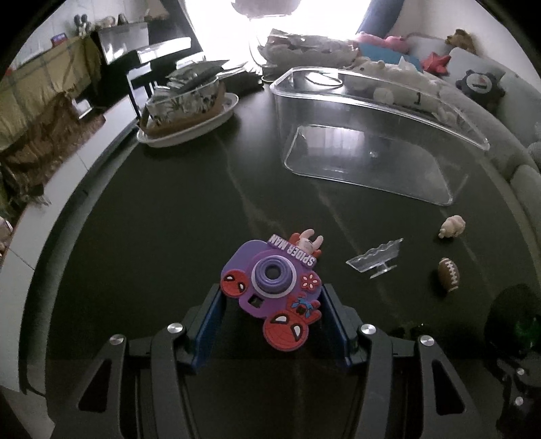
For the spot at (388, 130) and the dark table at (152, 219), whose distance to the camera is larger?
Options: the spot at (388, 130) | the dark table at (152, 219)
the dark table at (152, 219)
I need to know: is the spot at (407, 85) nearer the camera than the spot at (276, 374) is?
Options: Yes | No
No
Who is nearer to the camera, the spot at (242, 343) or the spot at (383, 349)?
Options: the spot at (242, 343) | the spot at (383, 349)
the spot at (383, 349)
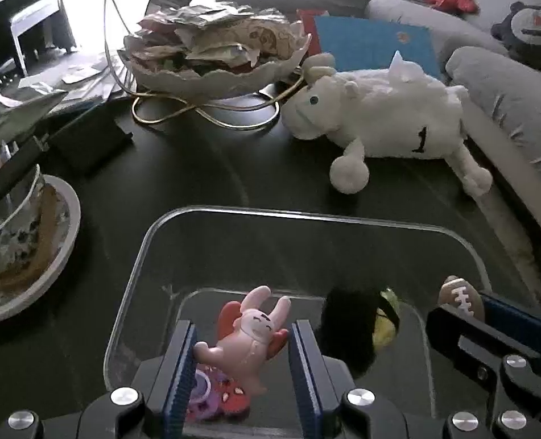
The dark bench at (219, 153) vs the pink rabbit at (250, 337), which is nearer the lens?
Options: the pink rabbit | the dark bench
the pink rabbit
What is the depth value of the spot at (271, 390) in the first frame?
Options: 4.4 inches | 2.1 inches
4.4 inches
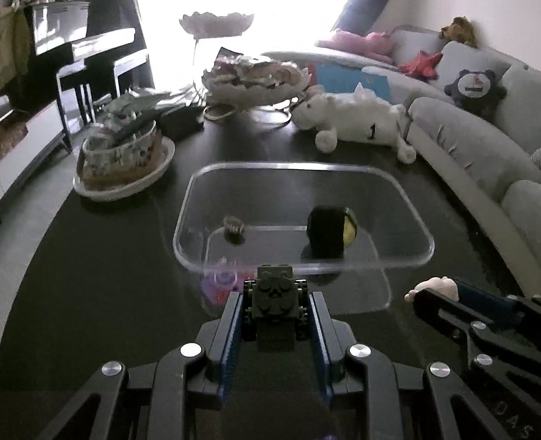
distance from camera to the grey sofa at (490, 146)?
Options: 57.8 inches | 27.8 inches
27.8 inches
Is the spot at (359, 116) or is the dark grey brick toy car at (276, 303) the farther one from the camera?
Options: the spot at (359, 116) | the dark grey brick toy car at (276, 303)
the spot at (359, 116)
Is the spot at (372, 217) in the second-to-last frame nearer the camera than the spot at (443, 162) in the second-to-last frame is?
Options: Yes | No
Yes
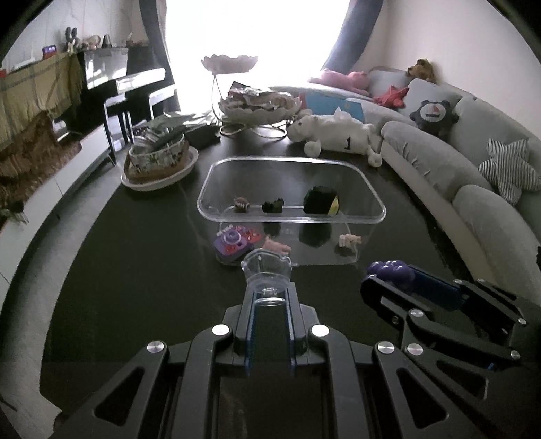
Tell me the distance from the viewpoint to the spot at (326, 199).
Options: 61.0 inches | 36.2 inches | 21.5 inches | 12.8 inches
12.8 inches
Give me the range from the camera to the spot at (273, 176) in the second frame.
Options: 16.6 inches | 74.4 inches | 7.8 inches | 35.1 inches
16.6 inches
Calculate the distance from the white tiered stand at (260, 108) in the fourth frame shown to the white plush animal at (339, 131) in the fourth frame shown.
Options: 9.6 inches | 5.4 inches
9.6 inches
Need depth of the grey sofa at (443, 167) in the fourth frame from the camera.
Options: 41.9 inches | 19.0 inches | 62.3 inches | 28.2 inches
28.2 inches
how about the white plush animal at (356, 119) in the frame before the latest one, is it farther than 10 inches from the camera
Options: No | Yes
Yes
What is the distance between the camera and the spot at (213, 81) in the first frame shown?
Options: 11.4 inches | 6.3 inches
11.4 inches
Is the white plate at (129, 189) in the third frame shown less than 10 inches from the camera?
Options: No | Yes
No
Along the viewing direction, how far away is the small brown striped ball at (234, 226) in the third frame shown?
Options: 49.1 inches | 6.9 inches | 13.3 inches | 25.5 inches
13.3 inches
